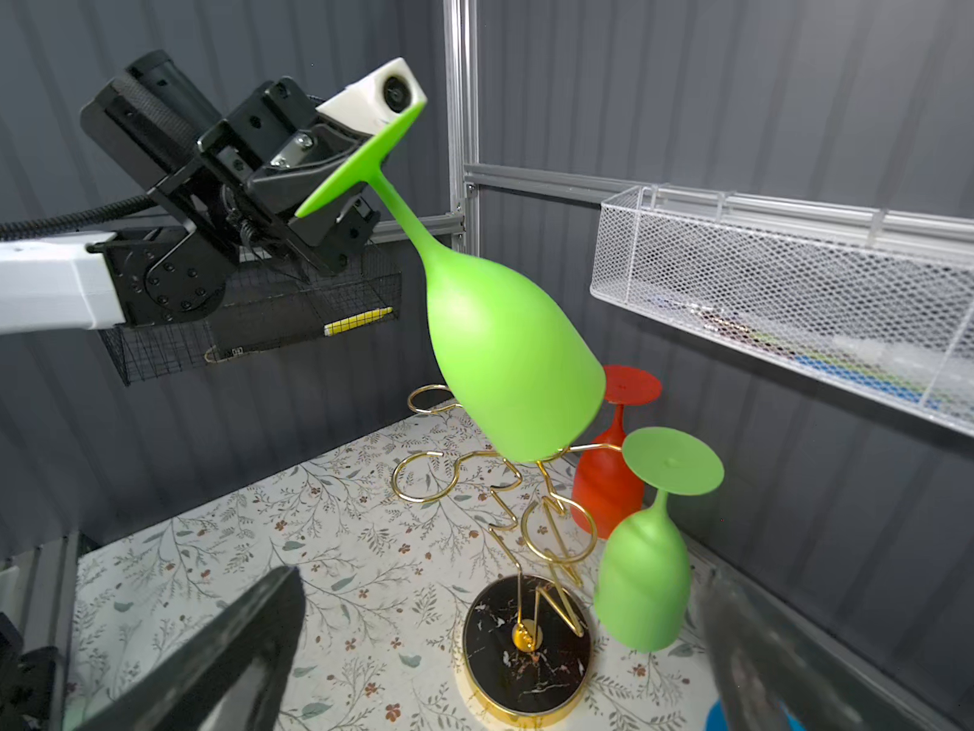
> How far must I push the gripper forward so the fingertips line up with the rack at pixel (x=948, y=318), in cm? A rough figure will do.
21 cm.
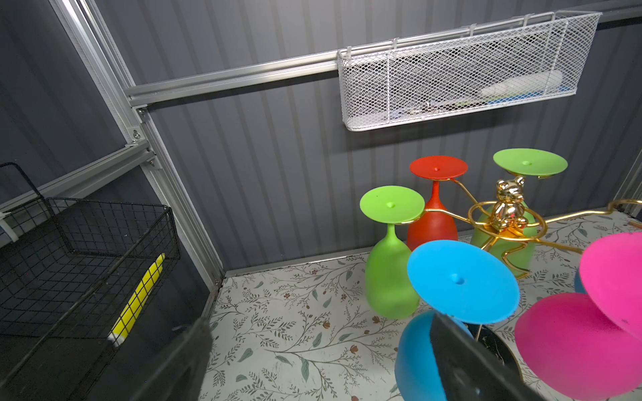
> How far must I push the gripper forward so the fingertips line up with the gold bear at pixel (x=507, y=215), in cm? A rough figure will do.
14 cm.
